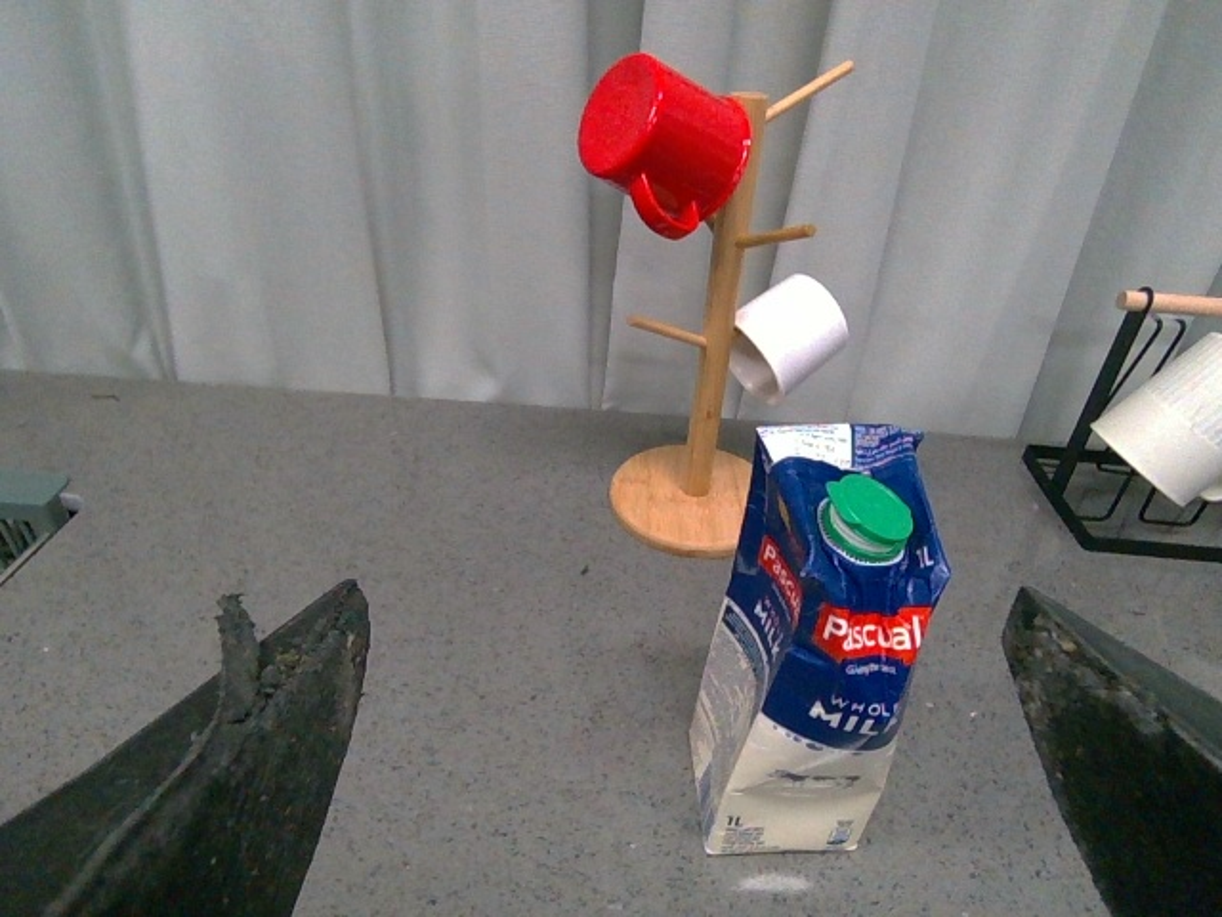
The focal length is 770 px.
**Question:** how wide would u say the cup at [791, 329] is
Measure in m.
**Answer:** 0.086 m

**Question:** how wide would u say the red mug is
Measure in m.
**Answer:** 0.094 m

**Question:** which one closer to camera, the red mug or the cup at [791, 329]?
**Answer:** the red mug

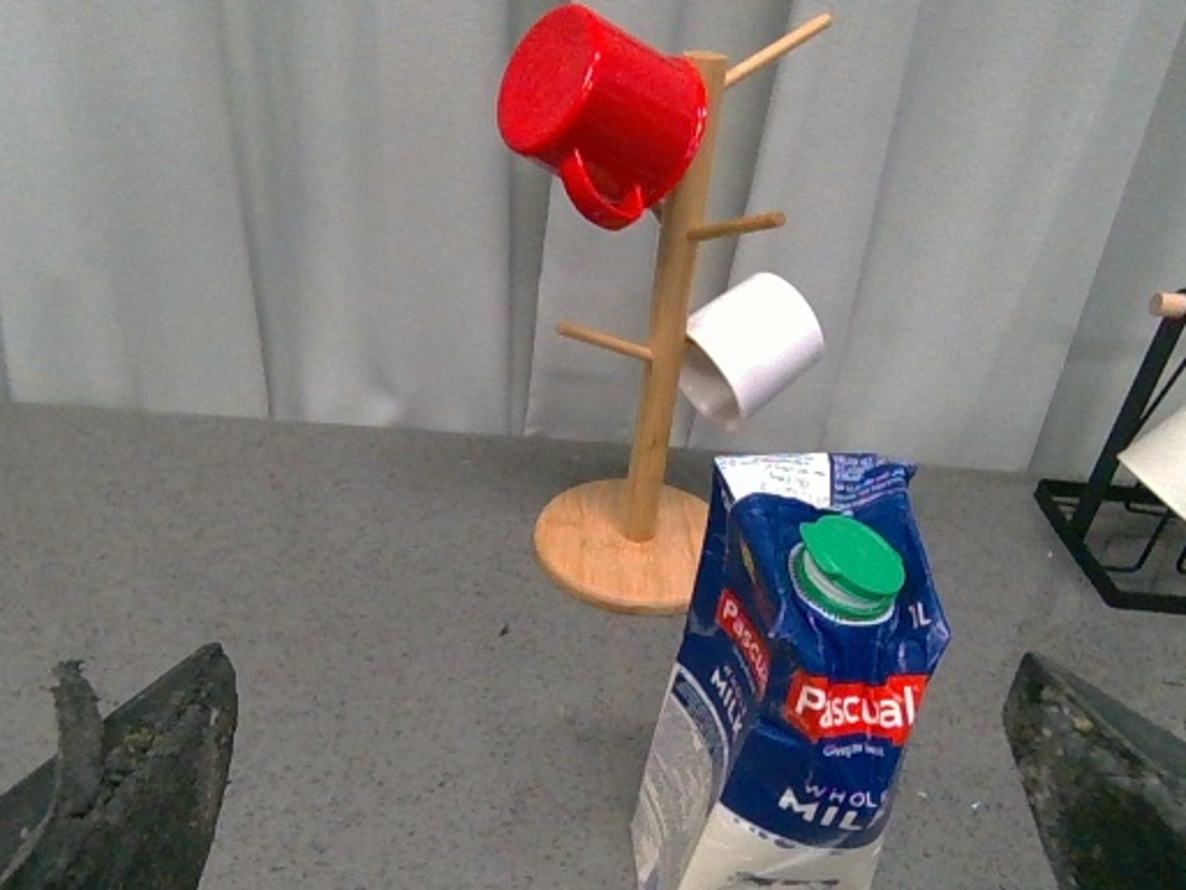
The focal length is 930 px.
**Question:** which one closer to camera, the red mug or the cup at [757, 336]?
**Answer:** the red mug

